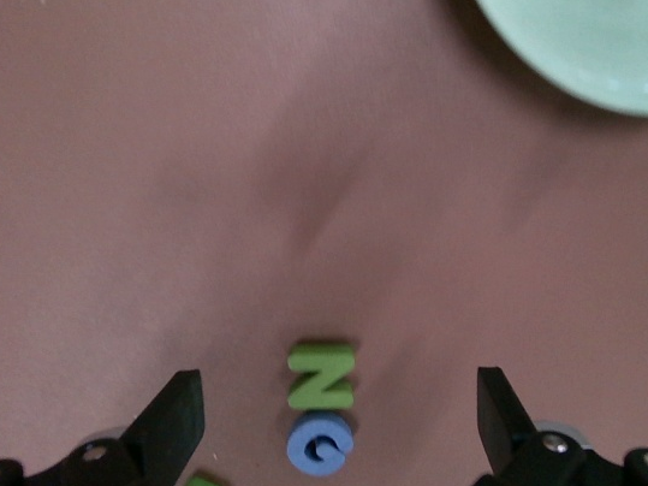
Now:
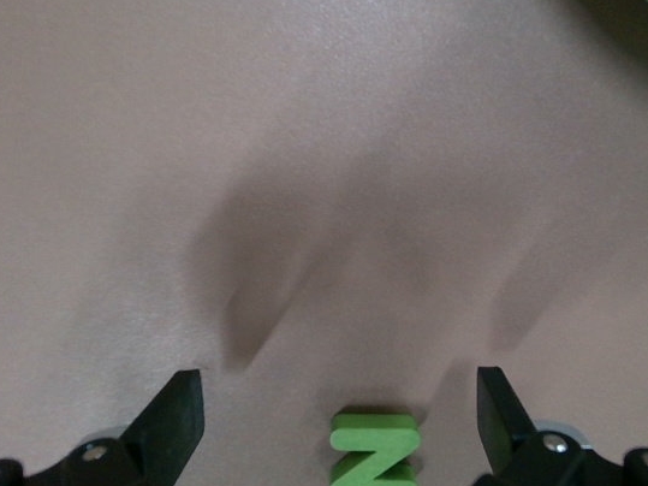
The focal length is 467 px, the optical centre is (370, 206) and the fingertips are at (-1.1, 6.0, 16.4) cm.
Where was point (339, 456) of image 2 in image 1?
[295, 376]
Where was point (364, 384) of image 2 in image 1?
[314, 322]
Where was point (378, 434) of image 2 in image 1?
[323, 359]
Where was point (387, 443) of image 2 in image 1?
[330, 365]
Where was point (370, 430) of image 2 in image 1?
[318, 356]
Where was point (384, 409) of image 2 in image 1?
[328, 339]
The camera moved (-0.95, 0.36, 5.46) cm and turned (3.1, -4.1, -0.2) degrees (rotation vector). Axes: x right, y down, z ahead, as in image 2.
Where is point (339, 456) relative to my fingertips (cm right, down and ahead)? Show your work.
Match in image 1: (295, 376)
Lens distortion: small
Corrected for the turn = (295, 376) rotated by (-3.1, 4.1, 0.2) degrees = (327, 403)
Disparity in y = 403 - 456 = -53 px
Pixels from centre = 403 - 206 = 197 px
Depth = (focal length * move down - pixels from centre * move ahead) / disparity = (467 * 0.36 - 197 * 5.46) / (-53) = (168.12 - 1075.62) / (-53) = -907.5 / (-53) = 17.1 cm
Right of the camera = (x - centre x) * depth / focal length = (339 - 370) * 17.1 / 467 = -1.1 cm
Down from the camera = (y - centre y) * depth / focal length = (456 - 206) * 17.1 / 467 = 9.2 cm
From the fingertips = (right, down, depth) - fingertips = (-1.1, 9.2, 17.1) - (-1.1, 6.0, 16.4) = (0.0, 3.2, 0.7) cm
Is that point where the fingertips would close? no
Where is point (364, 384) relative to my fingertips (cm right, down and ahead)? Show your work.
Match in image 1: (314, 322)
Lens distortion: small
Corrected for the turn = (314, 322) rotated by (-3.1, 4.1, 0.2) degrees = (347, 348)
Disparity in y = 348 - 384 = -36 px
Pixels from centre = 348 - 206 = 142 px
Depth = (focal length * move down - pixels from centre * move ahead) / disparity = (467 * 0.36 - 142 * 5.46) / (-36) = (168.12 - 775.32) / (-36) = -607.2 / (-36) = 16.9 cm
Right of the camera = (x - centre x) * depth / focal length = (364 - 370) * 16.9 / 467 = -0.2 cm
Down from the camera = (y - centre y) * depth / focal length = (384 - 206) * 16.9 / 467 = 6.4 cm
From the fingertips = (right, down, depth) - fingertips = (-0.2, 6.4, 16.9) - (-1.1, 6.0, 16.4) = (0.9, 0.4, 0.5) cm
Is that point where the fingertips would close? yes
